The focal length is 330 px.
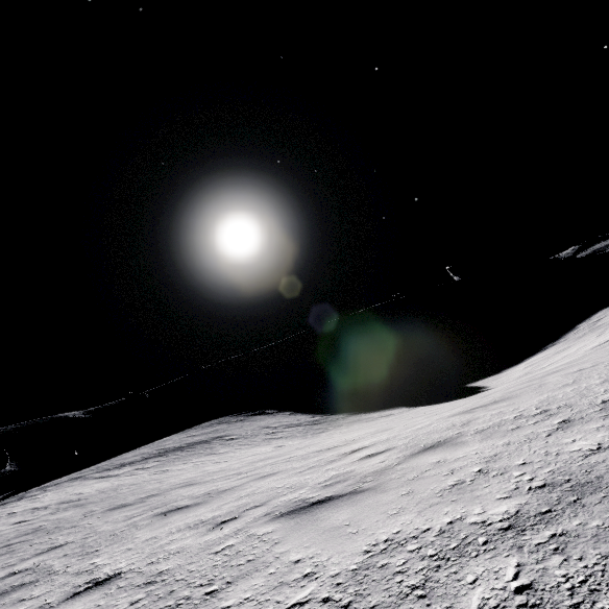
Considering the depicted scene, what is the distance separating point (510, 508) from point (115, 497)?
13.4 metres

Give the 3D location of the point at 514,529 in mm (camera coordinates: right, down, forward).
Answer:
(1120, 1205, 1788)

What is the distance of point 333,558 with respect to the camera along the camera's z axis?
217cm

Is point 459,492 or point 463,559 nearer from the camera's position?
point 463,559

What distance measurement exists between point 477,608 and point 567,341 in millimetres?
33531

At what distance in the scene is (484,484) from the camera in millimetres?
2488

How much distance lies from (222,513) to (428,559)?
3.75 meters

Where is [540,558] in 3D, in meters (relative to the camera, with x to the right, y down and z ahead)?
(1.05, 1.14, 1.50)

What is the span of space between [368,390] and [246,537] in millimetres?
40250

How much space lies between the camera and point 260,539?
3.00 meters

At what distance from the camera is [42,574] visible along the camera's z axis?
467 centimetres

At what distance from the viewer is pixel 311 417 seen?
109 feet

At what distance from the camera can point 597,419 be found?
307cm

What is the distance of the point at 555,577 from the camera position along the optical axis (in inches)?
53.5

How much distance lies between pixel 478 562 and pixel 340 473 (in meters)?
3.21

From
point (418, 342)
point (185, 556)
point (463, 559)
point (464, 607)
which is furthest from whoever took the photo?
point (418, 342)

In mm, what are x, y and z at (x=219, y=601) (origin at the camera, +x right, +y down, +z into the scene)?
(-540, 1896, 2139)

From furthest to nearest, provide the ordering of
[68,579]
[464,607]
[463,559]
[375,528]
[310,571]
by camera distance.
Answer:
[68,579]
[375,528]
[310,571]
[463,559]
[464,607]

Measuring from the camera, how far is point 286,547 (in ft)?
8.56

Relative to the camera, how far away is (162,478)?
14.7 metres

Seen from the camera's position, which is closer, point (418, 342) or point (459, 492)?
point (459, 492)

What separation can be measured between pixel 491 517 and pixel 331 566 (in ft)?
3.33

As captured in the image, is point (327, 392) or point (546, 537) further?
point (327, 392)
